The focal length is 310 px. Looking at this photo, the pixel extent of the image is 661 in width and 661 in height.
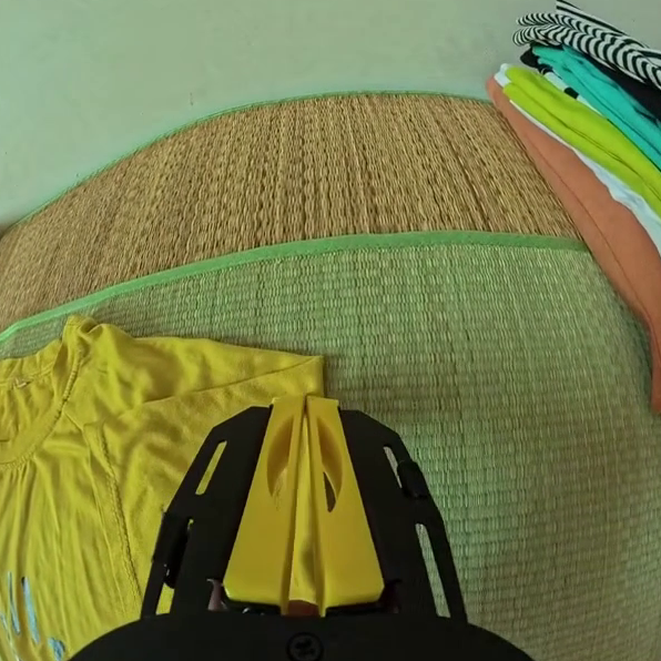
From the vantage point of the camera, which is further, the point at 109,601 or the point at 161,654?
the point at 109,601

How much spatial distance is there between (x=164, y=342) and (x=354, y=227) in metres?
0.172

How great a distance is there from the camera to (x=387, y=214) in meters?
0.253

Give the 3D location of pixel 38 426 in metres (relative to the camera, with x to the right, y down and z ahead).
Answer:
(-0.286, 0.074, 0.208)

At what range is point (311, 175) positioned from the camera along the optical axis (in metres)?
0.281

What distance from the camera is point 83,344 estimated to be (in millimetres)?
225

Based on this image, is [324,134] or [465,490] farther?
[324,134]

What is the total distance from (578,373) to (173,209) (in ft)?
1.242

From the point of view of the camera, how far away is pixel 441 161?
278mm

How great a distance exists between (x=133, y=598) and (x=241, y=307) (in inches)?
9.42

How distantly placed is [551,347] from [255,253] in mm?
232

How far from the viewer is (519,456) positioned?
0.538 ft

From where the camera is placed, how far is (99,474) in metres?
0.183

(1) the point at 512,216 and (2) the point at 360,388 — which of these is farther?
(1) the point at 512,216

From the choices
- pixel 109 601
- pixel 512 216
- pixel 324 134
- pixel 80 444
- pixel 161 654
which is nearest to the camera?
pixel 161 654

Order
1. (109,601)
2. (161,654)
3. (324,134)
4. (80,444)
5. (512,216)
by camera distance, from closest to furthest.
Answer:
(161,654) < (109,601) < (80,444) < (512,216) < (324,134)

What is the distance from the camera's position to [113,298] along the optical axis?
0.252 m

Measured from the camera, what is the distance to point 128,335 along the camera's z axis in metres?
0.226

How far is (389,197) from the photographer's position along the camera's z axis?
0.261 metres

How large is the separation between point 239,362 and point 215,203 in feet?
0.565

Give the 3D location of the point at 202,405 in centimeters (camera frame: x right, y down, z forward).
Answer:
(-8.6, 4.7, 19.1)

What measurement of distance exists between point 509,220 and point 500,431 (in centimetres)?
17.9

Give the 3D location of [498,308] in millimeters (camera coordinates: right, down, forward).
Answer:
(119, -20, 207)
